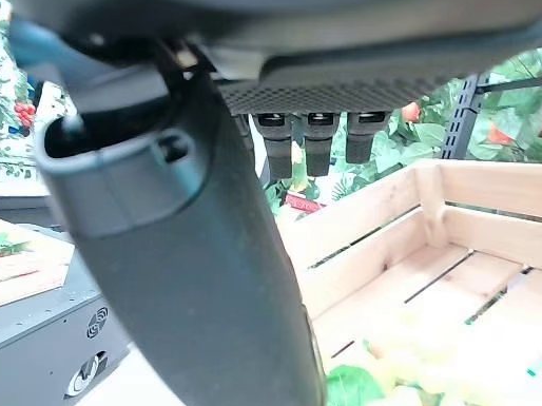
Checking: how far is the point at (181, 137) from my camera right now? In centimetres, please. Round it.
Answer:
6 centimetres
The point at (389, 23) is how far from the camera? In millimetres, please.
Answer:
49 millimetres
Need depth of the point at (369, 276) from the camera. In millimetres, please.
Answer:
404 millimetres
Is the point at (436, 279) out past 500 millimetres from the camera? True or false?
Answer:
False
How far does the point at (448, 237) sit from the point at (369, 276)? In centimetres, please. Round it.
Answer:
13 centimetres
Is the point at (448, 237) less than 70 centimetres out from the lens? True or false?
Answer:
True
